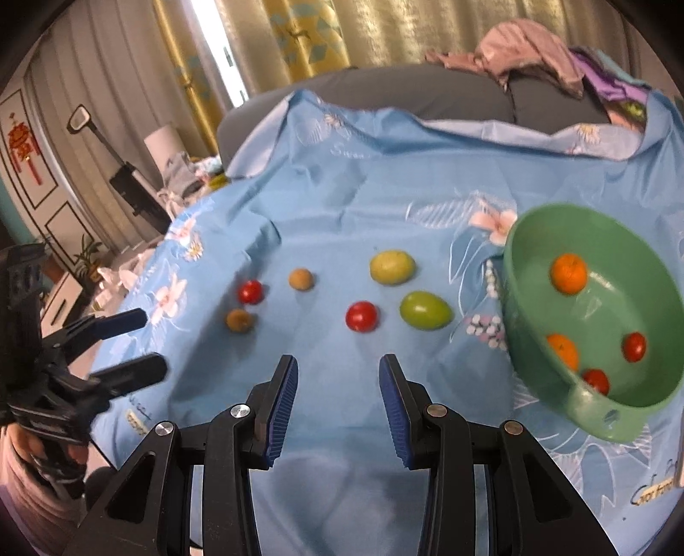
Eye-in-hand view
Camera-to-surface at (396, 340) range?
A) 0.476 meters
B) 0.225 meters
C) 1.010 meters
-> B
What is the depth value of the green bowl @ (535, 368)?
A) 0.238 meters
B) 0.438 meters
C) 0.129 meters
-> C
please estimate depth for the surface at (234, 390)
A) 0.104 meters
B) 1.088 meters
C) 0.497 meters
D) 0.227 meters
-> D
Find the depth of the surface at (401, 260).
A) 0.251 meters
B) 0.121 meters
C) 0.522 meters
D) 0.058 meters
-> A
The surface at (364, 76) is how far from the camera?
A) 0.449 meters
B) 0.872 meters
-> A
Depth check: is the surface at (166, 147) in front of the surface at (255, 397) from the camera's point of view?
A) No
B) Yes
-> A
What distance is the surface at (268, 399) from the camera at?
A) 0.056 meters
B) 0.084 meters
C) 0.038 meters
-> B
